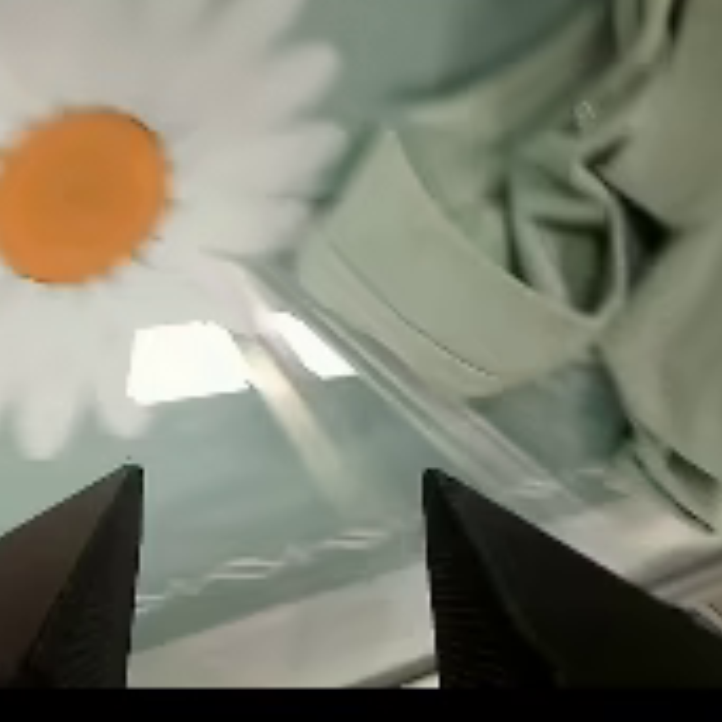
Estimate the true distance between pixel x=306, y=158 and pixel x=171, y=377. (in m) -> 0.058 metres
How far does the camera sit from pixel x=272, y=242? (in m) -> 0.226 metres
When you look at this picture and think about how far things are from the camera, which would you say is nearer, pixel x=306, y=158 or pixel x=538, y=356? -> pixel x=306, y=158
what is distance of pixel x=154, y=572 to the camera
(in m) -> 0.255 metres
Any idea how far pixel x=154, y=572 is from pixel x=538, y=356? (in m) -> 0.124 metres
